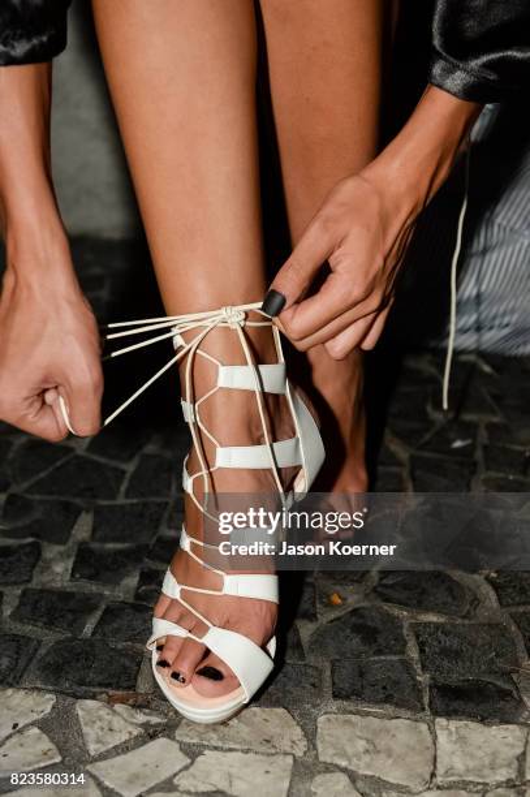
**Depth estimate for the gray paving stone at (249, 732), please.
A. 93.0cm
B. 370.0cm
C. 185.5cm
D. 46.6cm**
A. 93.0cm

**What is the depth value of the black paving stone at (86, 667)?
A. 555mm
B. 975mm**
B. 975mm

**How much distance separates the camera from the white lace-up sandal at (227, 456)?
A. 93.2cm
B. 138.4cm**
A. 93.2cm

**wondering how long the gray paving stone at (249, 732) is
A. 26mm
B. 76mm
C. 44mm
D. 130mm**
B. 76mm

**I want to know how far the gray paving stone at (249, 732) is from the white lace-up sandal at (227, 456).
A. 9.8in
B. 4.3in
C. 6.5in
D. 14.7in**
C. 6.5in

